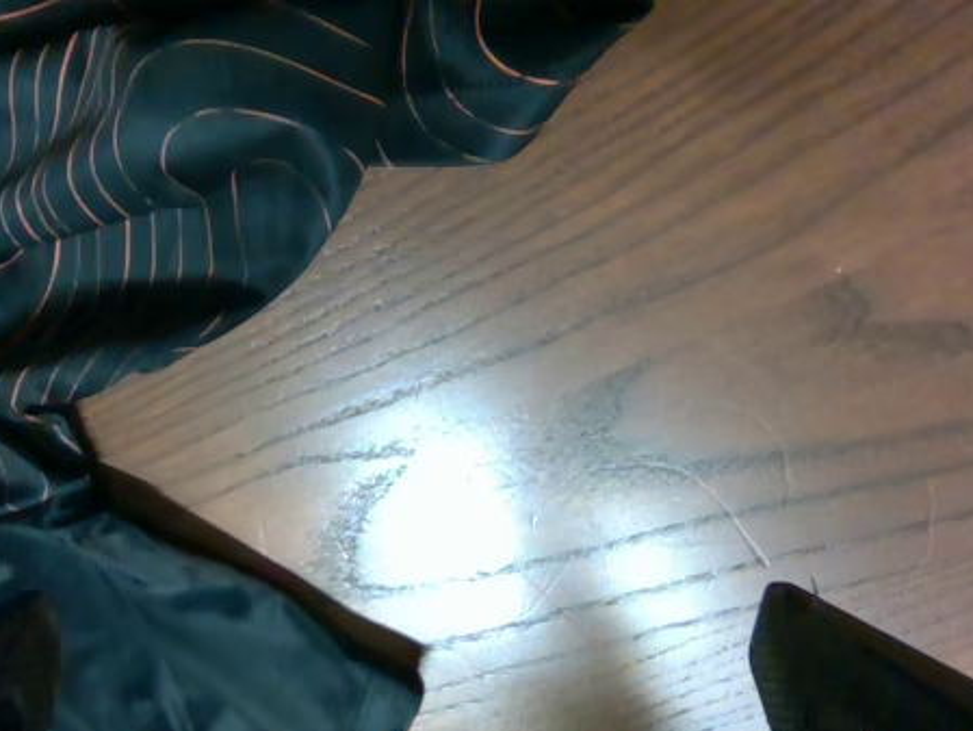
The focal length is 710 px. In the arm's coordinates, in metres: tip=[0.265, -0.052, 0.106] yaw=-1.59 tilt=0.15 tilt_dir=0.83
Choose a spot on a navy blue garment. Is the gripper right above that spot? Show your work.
Navy blue garment: at (33, 181)
Going straight down, the gripper lands at: (450, 375)
Gap right in the image ≈ -0.120 m
Gap up in the image ≈ 0.056 m
Image right, in the arm's axes = (cos(yaw), sin(yaw)) = (cos(-1.59), sin(-1.59)) = (-0.019, -1.000)
Image up, in the arm's axes = (-sin(yaw), cos(yaw)) = (1.000, -0.019)
Move = gap right * image right + gap up * image up = -0.120 * (-0.019, -1.000) + 0.056 * (1.000, -0.019) = (0.058, 0.119) m
New position = tip + move = (0.265, -0.052) + (0.058, 0.119) = (0.323, 0.067) m
Distance to move = sqrt(0.058^2 + 0.119^2) = 0.132 m
Lined up (within 0.02 m)? 0.132 >= 0.02, so no
